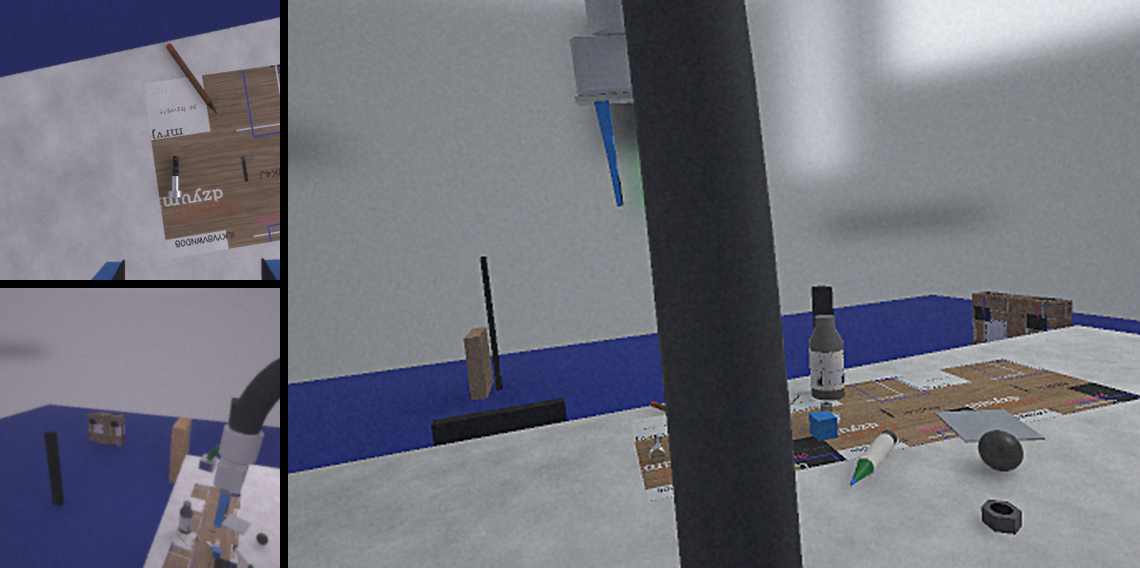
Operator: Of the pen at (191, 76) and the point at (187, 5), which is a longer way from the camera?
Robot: point at (187, 5)
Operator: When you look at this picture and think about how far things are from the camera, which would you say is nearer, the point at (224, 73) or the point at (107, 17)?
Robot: point at (224, 73)
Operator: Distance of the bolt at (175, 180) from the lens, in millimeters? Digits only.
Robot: 395
